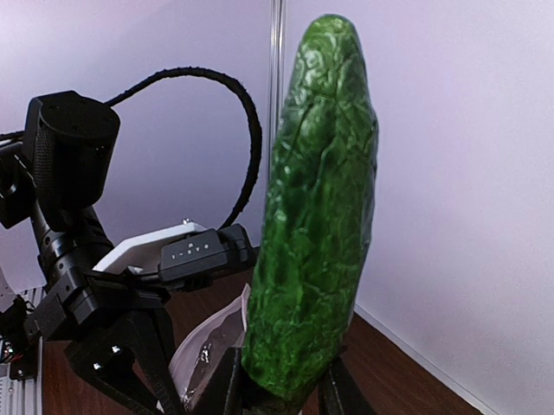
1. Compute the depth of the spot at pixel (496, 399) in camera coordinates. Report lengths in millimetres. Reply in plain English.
In camera coordinates, the spot at pixel (496, 399) has a depth of 363 mm.
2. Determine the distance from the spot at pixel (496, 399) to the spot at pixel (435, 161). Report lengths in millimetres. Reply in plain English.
Between the spot at pixel (496, 399) and the spot at pixel (435, 161), the distance is 472 mm.
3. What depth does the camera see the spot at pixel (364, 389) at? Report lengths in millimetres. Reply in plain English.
In this image, the depth of the spot at pixel (364, 389) is roughly 453 mm.
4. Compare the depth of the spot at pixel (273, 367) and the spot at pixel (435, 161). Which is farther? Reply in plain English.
Between the spot at pixel (273, 367) and the spot at pixel (435, 161), the greater distance from the camera belongs to the spot at pixel (435, 161).
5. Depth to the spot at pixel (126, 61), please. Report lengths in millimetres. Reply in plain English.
Seen from the camera, the spot at pixel (126, 61) lies at a depth of 553 mm.
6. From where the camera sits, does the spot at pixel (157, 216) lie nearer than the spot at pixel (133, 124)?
No
